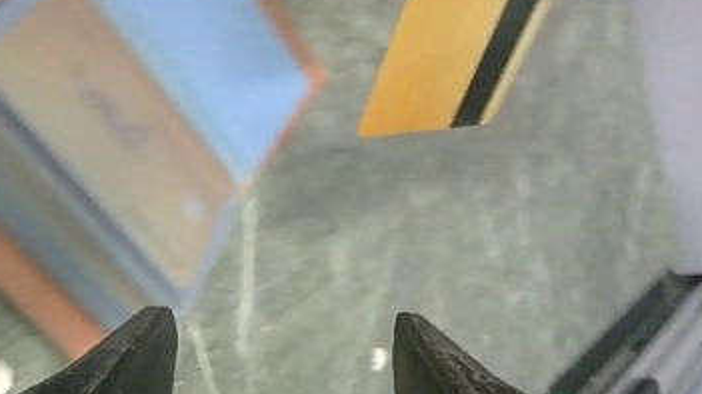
<question>Identify whether the holder at pixel (103,103) is left or right of the gripper in the image. Tell me briefly.</question>
<answer>Left, I think.</answer>
